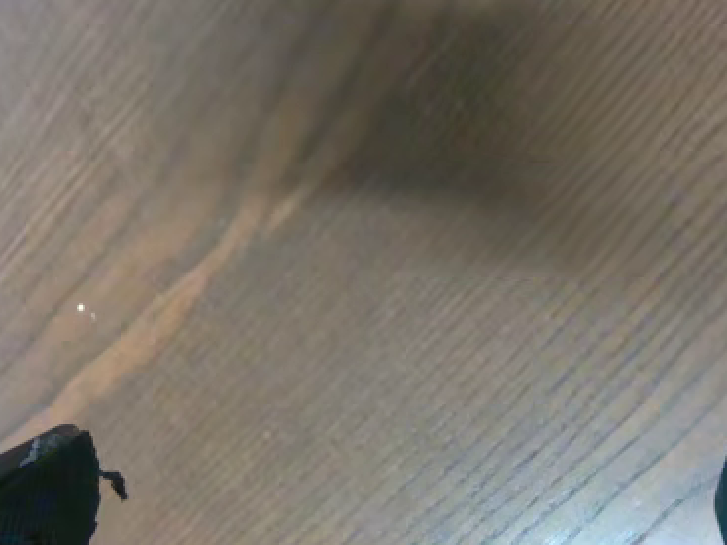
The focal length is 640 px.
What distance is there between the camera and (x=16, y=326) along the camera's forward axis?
290 millimetres

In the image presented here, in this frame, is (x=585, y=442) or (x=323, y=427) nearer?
(x=585, y=442)

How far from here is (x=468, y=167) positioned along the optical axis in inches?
8.89

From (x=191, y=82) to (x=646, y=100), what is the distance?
177 mm

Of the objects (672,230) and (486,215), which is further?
(486,215)

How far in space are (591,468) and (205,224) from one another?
16.9 centimetres

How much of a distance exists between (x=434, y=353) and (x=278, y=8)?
148 millimetres

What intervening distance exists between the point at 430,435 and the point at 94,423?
5.65 inches

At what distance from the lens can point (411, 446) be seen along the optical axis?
229mm

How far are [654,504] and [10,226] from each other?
0.28 m

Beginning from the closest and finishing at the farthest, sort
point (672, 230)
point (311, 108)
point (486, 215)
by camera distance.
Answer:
point (672, 230), point (486, 215), point (311, 108)

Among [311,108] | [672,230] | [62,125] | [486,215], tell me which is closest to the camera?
[672,230]

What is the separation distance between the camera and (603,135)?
0.691 ft

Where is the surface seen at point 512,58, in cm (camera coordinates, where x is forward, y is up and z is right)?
(22.2, 7.6, 5.3)

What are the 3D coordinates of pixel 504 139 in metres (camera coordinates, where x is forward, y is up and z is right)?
(0.222, 0.047, 0.050)

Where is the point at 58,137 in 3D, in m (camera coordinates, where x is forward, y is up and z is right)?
(0.288, 0.059, -0.134)

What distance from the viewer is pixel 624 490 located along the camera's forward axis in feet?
0.67

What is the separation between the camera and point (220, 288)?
0.26 meters

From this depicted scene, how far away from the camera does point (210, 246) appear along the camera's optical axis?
259 millimetres

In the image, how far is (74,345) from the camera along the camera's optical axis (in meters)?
0.28

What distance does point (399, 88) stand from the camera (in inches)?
9.27

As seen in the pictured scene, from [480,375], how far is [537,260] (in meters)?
0.04

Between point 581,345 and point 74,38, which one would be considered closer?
point 581,345
